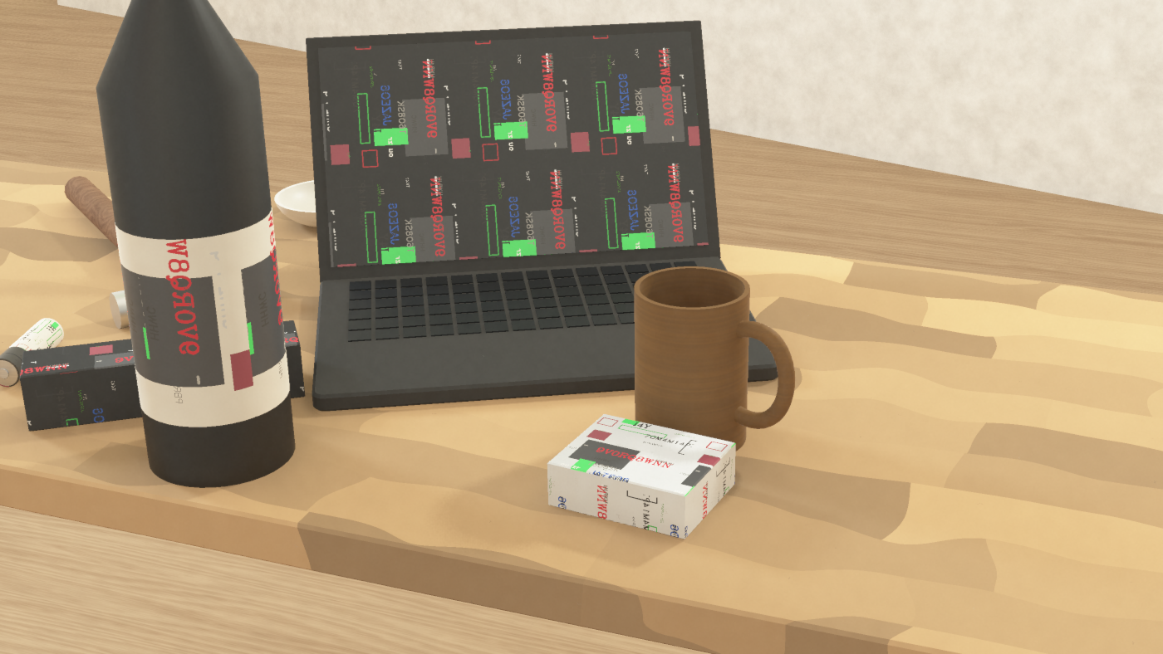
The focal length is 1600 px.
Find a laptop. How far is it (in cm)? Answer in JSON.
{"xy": [502, 207], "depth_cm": 122.7}
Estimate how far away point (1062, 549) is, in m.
0.859
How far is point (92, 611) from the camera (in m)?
2.218
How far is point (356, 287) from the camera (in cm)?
119.1
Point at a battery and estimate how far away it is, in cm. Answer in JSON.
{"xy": [31, 340], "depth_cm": 109.3}
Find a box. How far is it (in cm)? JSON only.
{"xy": [642, 475], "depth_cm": 88.5}
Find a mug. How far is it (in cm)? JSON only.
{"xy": [702, 354], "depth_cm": 93.1}
